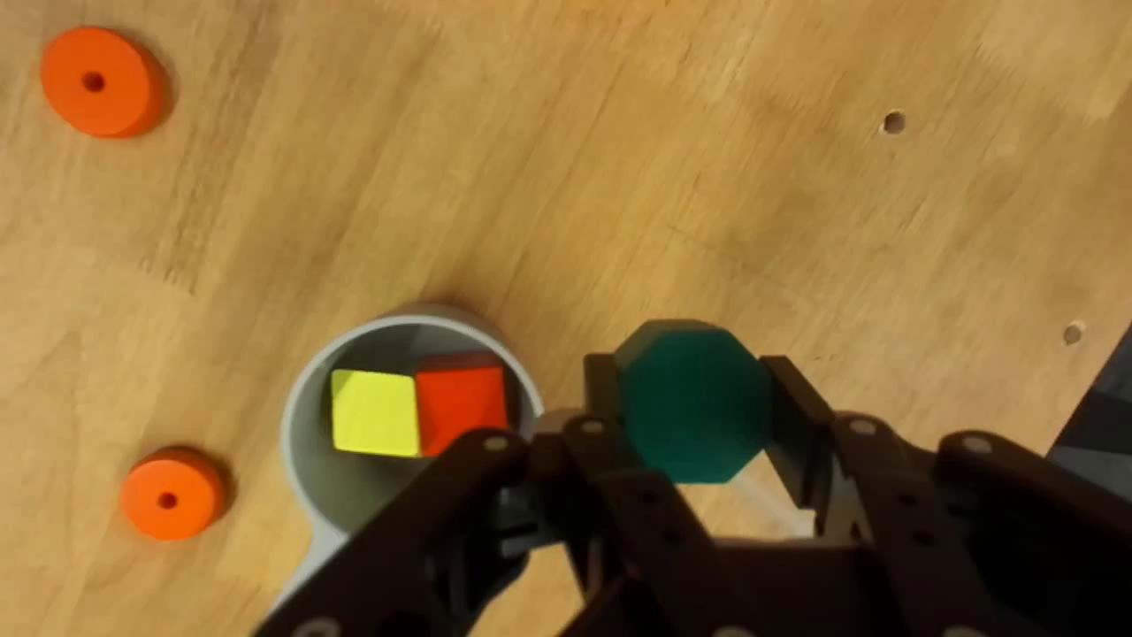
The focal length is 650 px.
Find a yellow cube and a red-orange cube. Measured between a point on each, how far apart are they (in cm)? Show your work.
Yellow cube: at (376, 413), depth: about 23.2 cm
Red-orange cube: at (462, 402), depth: about 23.7 cm
Gap in the image plane: about 3.0 cm
Depth gap = 23.7 - 23.2 = 0.5 cm
Straight-line distance = sqrt(gap in the image plane^2 + depth gap^2) = sqrt(3.0^2 + 0.5^2) = 3.0 cm
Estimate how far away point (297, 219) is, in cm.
25.2
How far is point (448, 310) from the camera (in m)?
0.24
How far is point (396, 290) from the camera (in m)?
0.26
